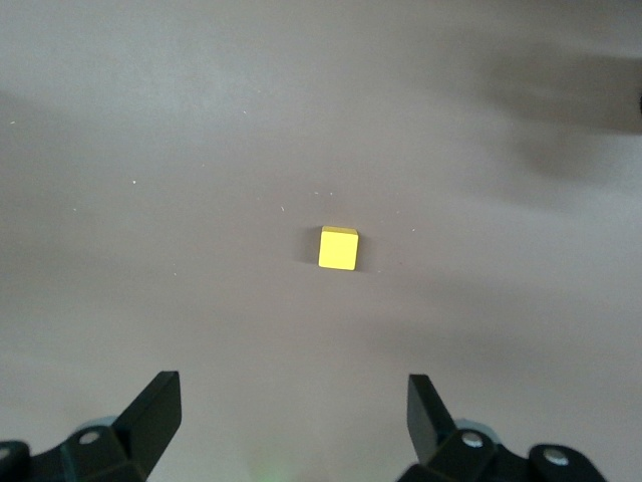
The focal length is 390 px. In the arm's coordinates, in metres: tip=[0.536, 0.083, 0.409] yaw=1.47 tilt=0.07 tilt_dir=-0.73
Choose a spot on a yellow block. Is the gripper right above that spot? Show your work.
Yellow block: pixel (337, 253)
Going straight down, the gripper lands at: (323, 240)
Error right in the picture ≈ 0.019 m
Error up in the picture ≈ -0.018 m
Picture right, in the arm's axes = (cos(yaw), sin(yaw)) = (cos(1.47), sin(1.47)) = (0.101, 0.995)
Picture up, in the arm's axes = (-sin(yaw), cos(yaw)) = (-0.995, 0.101)
Move = error right * picture right + error up * picture up = 0.019 * (0.101, 0.995) + (-0.018) * (-0.995, 0.101) = (0.020, 0.017) m
New position = tip + move = (0.536, 0.083) + (0.020, 0.017) = (0.556, 0.100) m
Length of the move = sqrt(0.020^2 + 0.017^2) = 0.026 m
Lined up (within 0.02 m)? 0.026 >= 0.02, so no
